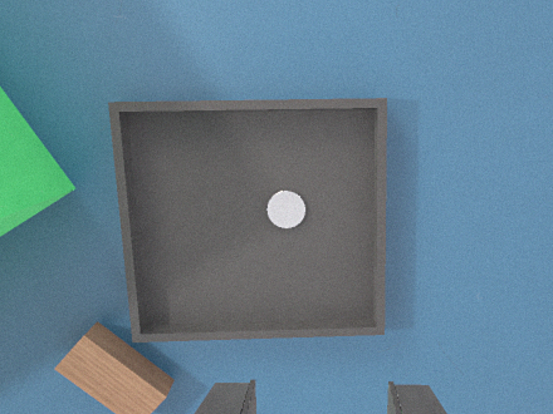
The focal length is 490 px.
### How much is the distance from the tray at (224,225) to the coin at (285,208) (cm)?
Around 3.6 cm

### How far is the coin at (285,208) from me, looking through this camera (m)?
Around 0.271 m

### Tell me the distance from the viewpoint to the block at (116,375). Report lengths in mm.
Around 287 mm

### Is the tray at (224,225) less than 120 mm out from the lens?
Nope

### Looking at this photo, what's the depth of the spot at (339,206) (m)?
Around 0.271 m

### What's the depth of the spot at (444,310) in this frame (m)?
Around 0.284 m

